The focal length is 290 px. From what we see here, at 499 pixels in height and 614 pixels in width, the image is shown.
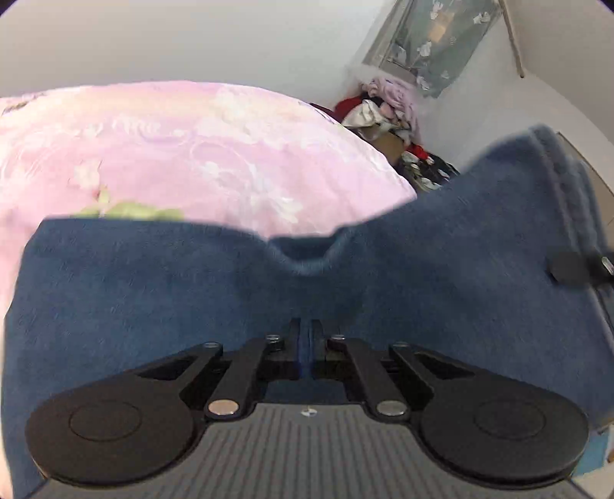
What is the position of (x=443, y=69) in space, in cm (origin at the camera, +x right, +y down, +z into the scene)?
(99.8, -138.5, 161.8)

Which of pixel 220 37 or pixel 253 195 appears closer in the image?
pixel 253 195

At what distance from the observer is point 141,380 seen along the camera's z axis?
6.2cm

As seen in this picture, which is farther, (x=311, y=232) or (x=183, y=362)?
(x=311, y=232)

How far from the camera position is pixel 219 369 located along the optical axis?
83mm

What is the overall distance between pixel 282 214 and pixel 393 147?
1.562m

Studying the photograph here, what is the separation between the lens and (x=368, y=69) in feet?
4.990

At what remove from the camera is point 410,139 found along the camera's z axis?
1584 mm

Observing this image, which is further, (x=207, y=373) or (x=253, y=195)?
(x=253, y=195)

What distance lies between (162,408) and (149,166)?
26.1 cm

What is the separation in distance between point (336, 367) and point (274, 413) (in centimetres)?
4.1

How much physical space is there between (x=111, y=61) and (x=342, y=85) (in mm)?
1382

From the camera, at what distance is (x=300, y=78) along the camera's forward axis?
1457 mm

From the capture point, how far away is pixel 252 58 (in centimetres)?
123.5

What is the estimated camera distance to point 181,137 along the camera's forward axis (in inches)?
11.54

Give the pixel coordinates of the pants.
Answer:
[230,291]

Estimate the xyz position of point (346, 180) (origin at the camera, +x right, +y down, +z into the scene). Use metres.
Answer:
(0.045, -0.091, 0.338)

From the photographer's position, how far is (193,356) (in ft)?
0.267
